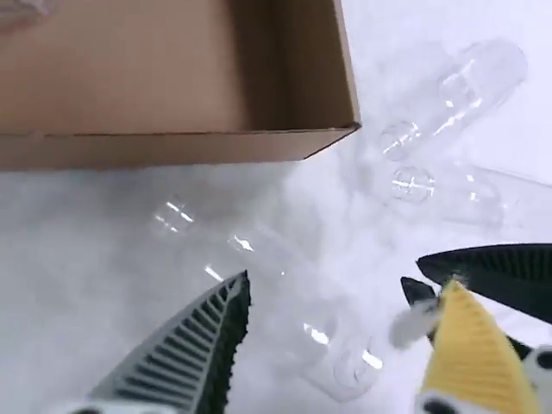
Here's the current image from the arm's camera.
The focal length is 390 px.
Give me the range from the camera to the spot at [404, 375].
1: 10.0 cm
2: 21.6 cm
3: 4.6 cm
2
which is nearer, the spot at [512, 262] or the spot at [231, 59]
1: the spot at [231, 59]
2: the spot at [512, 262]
2
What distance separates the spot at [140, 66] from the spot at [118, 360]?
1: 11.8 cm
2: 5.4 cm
1
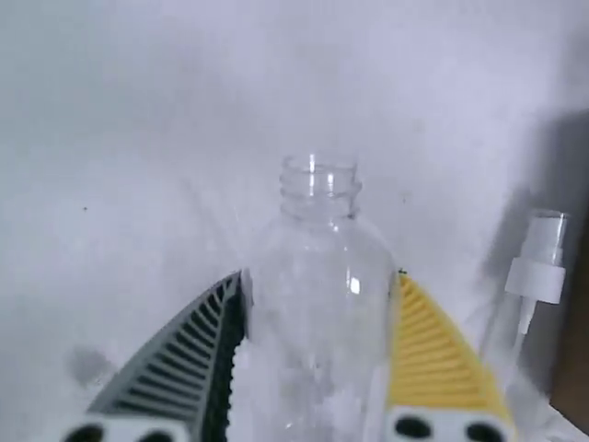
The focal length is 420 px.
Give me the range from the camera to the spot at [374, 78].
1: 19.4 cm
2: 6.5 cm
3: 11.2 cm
1
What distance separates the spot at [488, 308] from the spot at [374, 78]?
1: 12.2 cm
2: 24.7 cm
1
